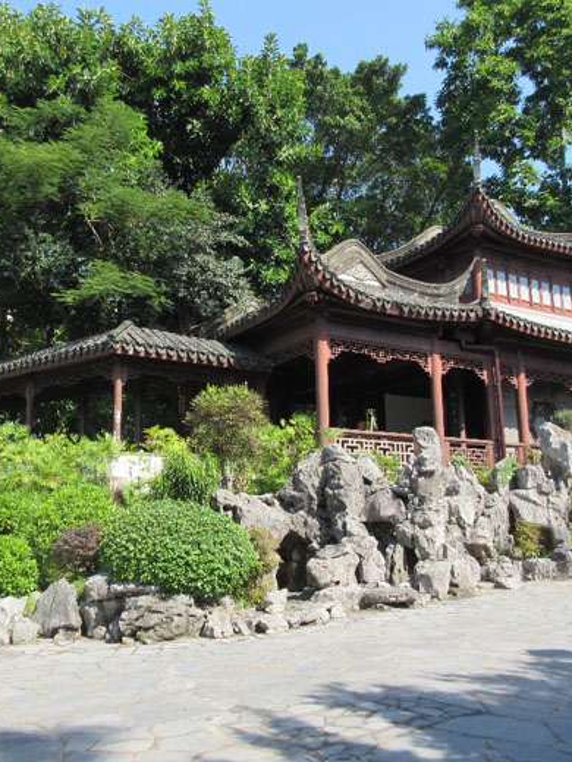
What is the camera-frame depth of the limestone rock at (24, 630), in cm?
714.1
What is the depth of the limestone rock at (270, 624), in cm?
725.8
